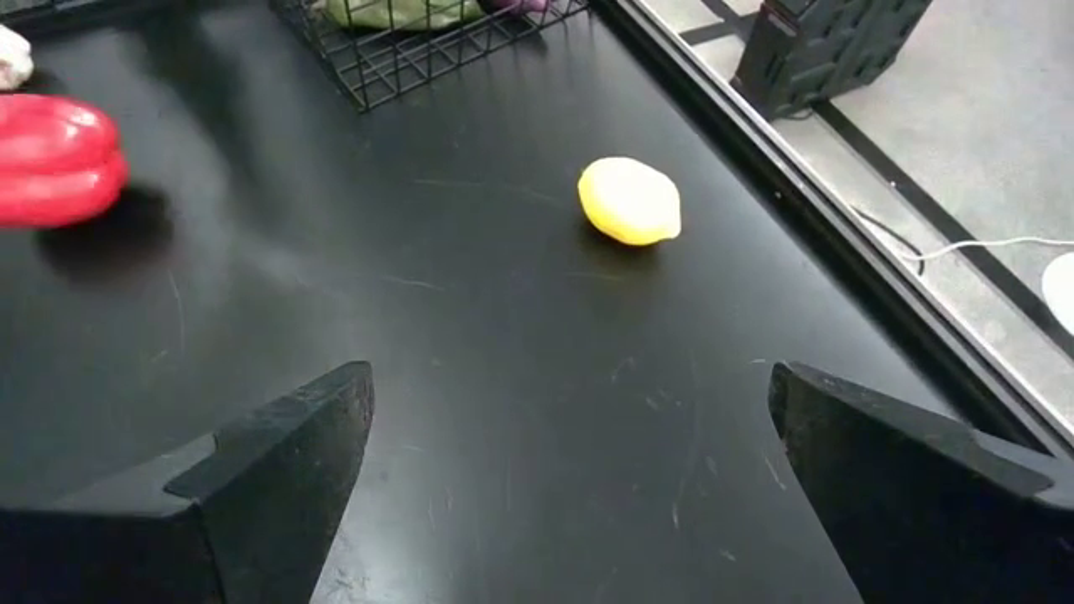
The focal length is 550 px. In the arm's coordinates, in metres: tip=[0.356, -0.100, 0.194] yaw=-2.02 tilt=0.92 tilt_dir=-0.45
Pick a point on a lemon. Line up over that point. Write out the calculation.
Lemon: pixel (628, 192)
Where the gripper would land: (558, 543)
Error right in the picture ≈ 0.046 m
Error up in the picture ≈ 0.193 m
Picture right, in the arm's axes = (cos(yaw), sin(yaw)) = (cos(-2.02), sin(-2.02)) = (-0.434, -0.901)
Picture up, in the arm's axes = (-sin(yaw), cos(yaw)) = (0.901, -0.434)
Move = error right * picture right + error up * picture up = 0.046 * (-0.434, -0.901) + 0.193 * (0.901, -0.434) = (0.154, -0.125) m
Goal = tip + move = (0.356, -0.100) + (0.154, -0.125) = (0.510, -0.225) m
Distance to move = sqrt(0.154^2 + (-0.125)^2) = 0.198 m
Lined up to begin with (within 0.02 m)? 0.198 >= 0.02, so no
